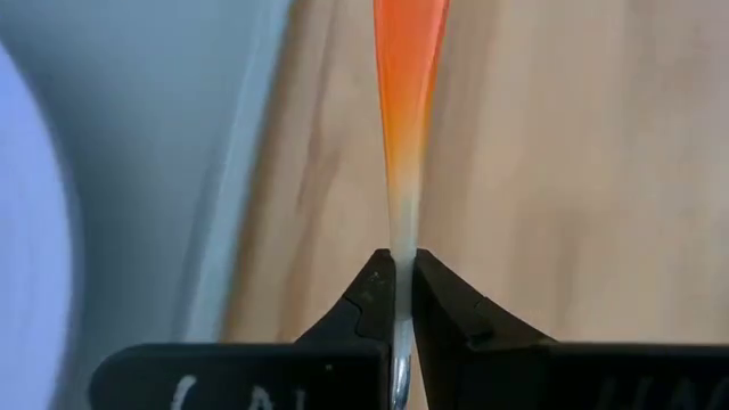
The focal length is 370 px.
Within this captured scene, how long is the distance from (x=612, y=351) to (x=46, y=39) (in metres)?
0.178

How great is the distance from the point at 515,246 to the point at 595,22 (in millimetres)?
104

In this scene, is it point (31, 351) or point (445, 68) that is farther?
point (445, 68)

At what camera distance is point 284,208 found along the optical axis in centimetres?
13.4

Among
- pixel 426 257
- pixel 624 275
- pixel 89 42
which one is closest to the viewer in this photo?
pixel 426 257

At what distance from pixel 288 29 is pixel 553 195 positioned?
123mm

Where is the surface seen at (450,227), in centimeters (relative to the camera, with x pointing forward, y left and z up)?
(14.2, -3.2, -0.7)

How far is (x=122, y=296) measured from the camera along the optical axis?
0.405 ft

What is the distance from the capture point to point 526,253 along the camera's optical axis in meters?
0.145

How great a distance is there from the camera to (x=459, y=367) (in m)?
0.062

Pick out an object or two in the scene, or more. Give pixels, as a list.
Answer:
- fork (407, 126)

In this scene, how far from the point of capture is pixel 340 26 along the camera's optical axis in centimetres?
14.2

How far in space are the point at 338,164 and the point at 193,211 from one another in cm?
5.4

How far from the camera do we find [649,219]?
0.153m

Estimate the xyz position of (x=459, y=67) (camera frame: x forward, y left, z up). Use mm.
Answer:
(147, -37, 57)

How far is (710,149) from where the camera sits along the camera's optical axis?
6.26 inches

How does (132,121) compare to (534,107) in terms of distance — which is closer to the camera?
(132,121)

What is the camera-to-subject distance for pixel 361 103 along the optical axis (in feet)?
0.463
